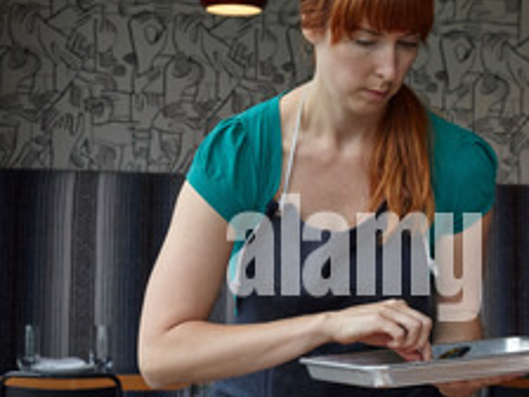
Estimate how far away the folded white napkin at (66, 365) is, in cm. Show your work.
Edge pixels: (31, 366), (93, 366)
True size ≈ 25.4 cm
Size in pixels = 93 - 31 = 62 px
Focal length ≈ 1400 px
Depth = focal length · true size / size in pixels = 1400 · 25.4 / 62 = 573.5 cm
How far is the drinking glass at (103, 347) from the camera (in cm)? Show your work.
Edge pixels: (97, 323), (103, 372)
True size ≈ 20.3 cm
Size in pixels = √((103 - 97)² + (372 - 323)²) = 49 px
Depth = focal length · true size / size in pixels = 1400 · 20.3 / 49 = 580.0 cm
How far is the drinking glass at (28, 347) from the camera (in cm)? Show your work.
Edge pixels: (33, 323), (24, 371)
True size ≈ 19.4 cm
Size in pixels = √((33 - 24)² + (371 - 323)²) = 49 px
Depth = focal length · true size / size in pixels = 1400 · 19.4 / 49 = 554.3 cm
